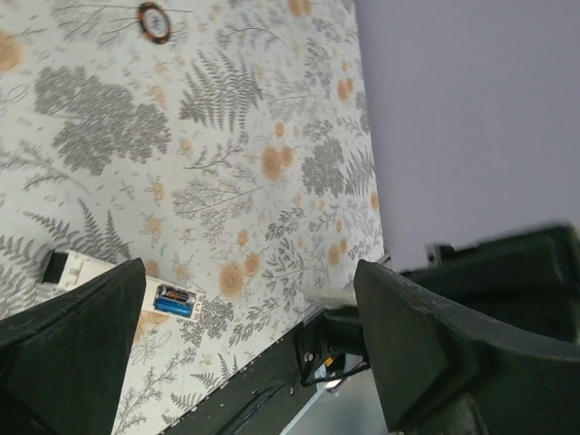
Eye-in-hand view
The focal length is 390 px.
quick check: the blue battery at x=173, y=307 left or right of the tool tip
left

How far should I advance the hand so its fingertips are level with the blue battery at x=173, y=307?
3.6 inches

